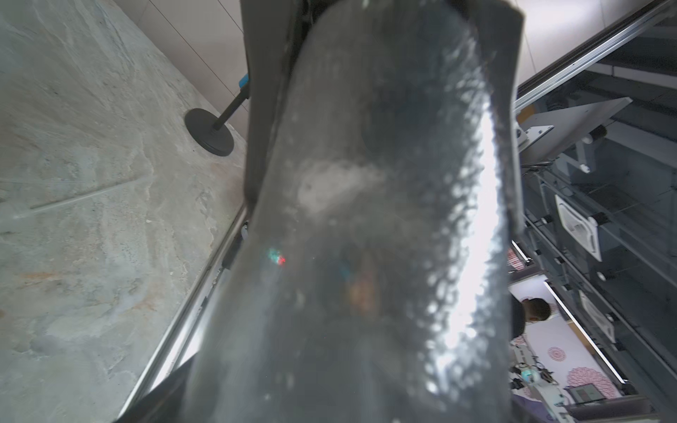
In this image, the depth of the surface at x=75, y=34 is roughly 40.4 cm.
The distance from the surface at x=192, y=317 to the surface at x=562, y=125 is 77.8 cm.
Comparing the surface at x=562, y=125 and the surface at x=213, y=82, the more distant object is the surface at x=213, y=82.
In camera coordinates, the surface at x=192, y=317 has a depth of 34.9 cm.
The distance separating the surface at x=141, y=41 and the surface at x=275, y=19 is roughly 68.9 cm.
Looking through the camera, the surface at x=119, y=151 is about 37.3 cm away.
